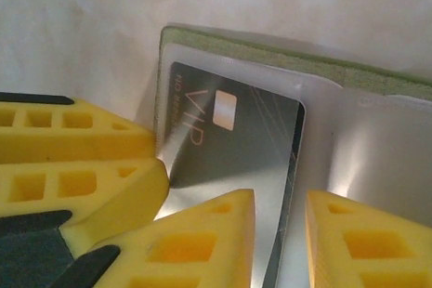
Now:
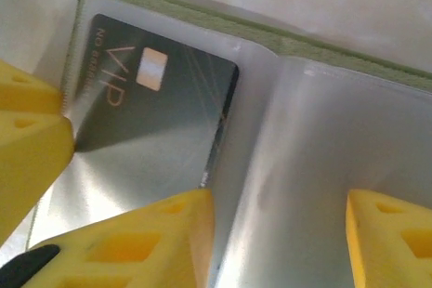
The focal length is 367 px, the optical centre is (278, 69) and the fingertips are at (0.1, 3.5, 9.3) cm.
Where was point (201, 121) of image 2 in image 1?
[273, 158]
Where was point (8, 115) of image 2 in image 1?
[113, 165]
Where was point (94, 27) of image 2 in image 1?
[172, 74]
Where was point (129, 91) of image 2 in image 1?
[208, 131]
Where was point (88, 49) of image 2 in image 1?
[170, 94]
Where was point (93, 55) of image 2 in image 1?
[175, 99]
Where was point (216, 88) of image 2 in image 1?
[283, 126]
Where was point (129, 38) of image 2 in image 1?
[202, 82]
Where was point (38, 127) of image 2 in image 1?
[138, 174]
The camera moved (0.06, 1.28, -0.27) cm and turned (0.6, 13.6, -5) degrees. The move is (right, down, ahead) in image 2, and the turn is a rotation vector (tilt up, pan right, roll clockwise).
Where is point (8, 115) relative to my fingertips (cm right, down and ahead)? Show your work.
In image 1: (113, 165)
Lens distortion: small
Corrected for the turn = (113, 165) rotated by (-0.6, -13.6, 5) degrees = (-17, 163)
Disparity in y = 163 - 115 = 48 px
Pixels from centre = 163 - 69 = 94 px
Depth = (focal length * move down - pixels from centre * move ahead) / disparity = (367 * 1.28 - 94 * (-0.27)) / 48 = (469.76 - (-25.38)) / 48 = 495.14 / 48 = 10.3 cm
Right of the camera = (x - centre x) * depth / focal length = (8 - 278) * 10.3 / 367 = -7.6 cm
Down from the camera = (y - centre y) * depth / focal length = (115 - 69) * 10.3 / 367 = 1.3 cm
From the fingertips = (right, down, depth) - fingertips = (-7.6, 1.3, 10.3) - (0.1, 3.5, 9.3) = (-7.7, -2.2, 1.0) cm
Would closing now pinch that exact spot? no
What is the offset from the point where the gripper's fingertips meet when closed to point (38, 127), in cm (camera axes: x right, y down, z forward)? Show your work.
In image 1: (138, 174)
Lens distortion: small
Corrected for the turn = (138, 174) rotated by (-0.6, -13.6, 5) degrees = (15, 174)
Disparity in y = 174 - 127 = 47 px
Pixels from centre = 174 - 69 = 105 px
Depth = (focal length * move down - pixels from centre * move ahead) / disparity = (367 * 1.28 - 105 * (-0.27)) / 47 = (469.76 - (-28.35)) / 47 = 498.11 / 47 = 10.6 cm
Right of the camera = (x - centre x) * depth / focal length = (38 - 278) * 10.6 / 367 = -6.9 cm
Down from the camera = (y - centre y) * depth / focal length = (127 - 69) * 10.6 / 367 = 1.7 cm
From the fingertips = (right, down, depth) - fingertips = (-6.9, 1.7, 10.6) - (0.1, 3.5, 9.3) = (-7.0, -1.8, 1.3) cm
Would closing now pinch that exact spot? no
